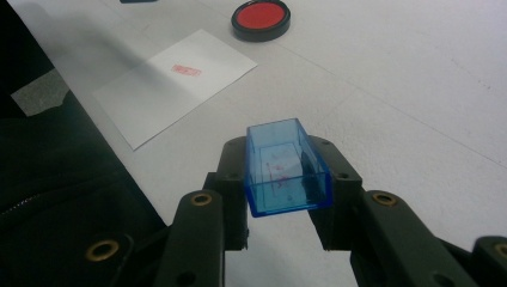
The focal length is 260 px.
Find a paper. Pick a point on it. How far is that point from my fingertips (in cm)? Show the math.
Where the fingertips would meet: pixel (273, 158), depth ≈ 11.2 cm
Paper: pixel (156, 93), depth ≈ 26.5 cm
Ahead = object depth - fingertip depth = 26.5 - 11.2 = 15.3 cm
Right of the fingertips ≈ -10.8 cm
Down from the fingertips ≈ -5.7 cm
Total distance = sqrt(ahead^2 + right^2 + down^2) = sqrt(15.3^2 + (-10.8)^2 + (-5.7)^2) = 19.6 cm
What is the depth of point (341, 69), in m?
0.25
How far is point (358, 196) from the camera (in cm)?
7.5
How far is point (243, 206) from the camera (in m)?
0.08
